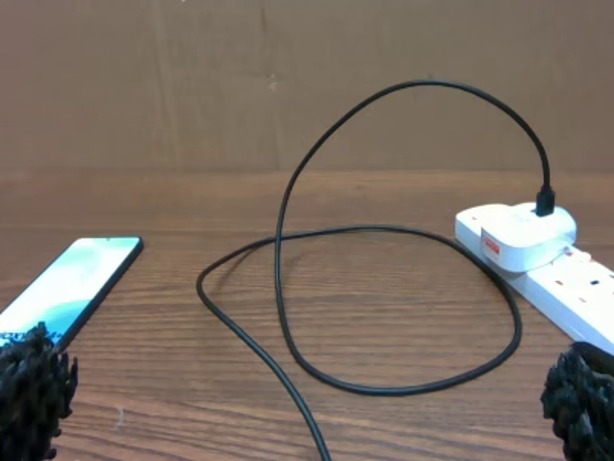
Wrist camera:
1. I want to know the distance between the gripper fingertips and the phone @ (58,301). No need to be exact.
It measures 396 millimetres.
